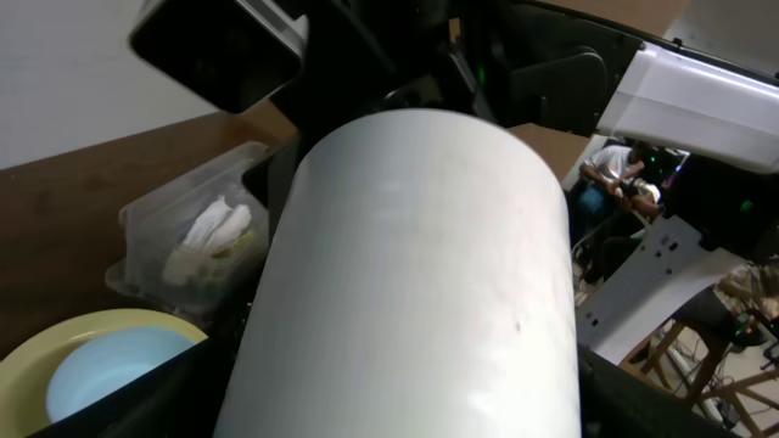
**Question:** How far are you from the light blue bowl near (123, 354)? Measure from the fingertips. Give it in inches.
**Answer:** About 15.6 inches

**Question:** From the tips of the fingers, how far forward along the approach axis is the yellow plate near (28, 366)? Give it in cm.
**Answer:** About 18.4 centimeters

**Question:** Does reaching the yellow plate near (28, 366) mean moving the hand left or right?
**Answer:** Left

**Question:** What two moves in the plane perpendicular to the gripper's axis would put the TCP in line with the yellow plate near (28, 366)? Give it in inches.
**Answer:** Left by 12.8 inches, then down by 7.9 inches

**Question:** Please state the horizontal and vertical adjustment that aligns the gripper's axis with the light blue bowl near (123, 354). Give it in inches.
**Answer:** Left by 10.3 inches, then down by 8.4 inches

